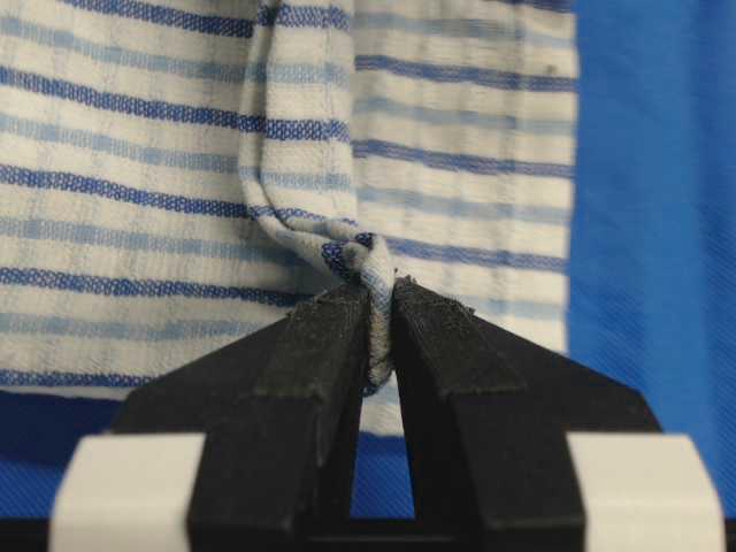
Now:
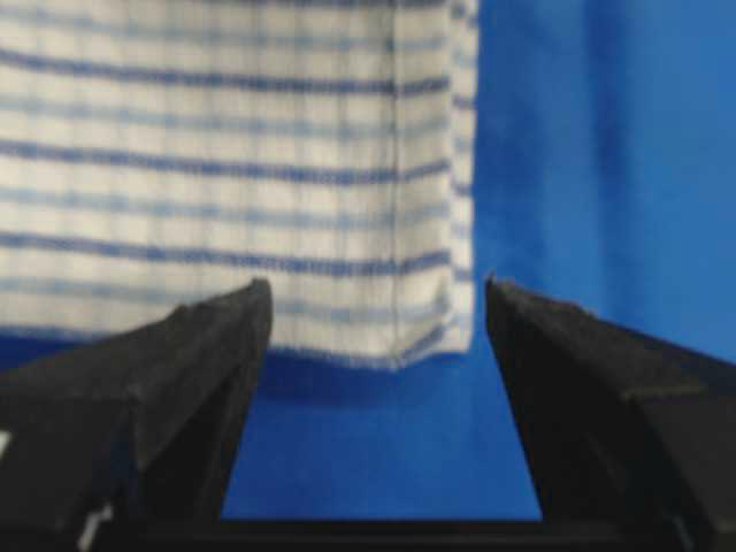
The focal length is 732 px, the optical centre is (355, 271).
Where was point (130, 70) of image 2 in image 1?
[196, 115]
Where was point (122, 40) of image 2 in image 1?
[189, 82]
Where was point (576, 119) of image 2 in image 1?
[677, 197]
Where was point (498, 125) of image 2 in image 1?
[592, 199]
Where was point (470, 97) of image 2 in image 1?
[563, 166]
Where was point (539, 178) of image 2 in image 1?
[636, 260]
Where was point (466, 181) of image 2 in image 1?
[557, 258]
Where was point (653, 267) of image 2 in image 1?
out of view
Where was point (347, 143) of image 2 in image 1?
[428, 208]
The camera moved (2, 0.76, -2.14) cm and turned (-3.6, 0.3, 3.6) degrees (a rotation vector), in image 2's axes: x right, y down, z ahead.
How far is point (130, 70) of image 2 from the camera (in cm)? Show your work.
In image 1: (196, 115)
Lens distortion: small
With the camera's turn undone = (196, 115) rotated by (3.6, -0.3, -3.6) degrees = (178, 77)
Disparity in x = 178 − 130 = 48 px
Pixels from centre = 178 − 355 = -177 px
Depth = (focal length × move right − pixels from centre × move ahead) ÷ disparity = (732 × 2 − (-177) × (-2.14)) ÷ 48 = (1464 − 378.78) ÷ 48 = 1085.22 ÷ 48 = 22.6 cm
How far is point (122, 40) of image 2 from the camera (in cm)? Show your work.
In image 1: (189, 82)
Lens distortion: small
With the camera's turn undone = (189, 82) rotated by (3.6, -0.3, -3.6) degrees = (169, 43)
Disparity in x = 169 − 122 = 47 px
Pixels from centre = 169 − 355 = -186 px
Depth = (focal length × move right − pixels from centre × move ahead) ÷ disparity = (732 × 2 − (-186) × (-2.14)) ÷ 47 = (1464 − 398.04) ÷ 47 = 1065.96 ÷ 47 = 22.7 cm
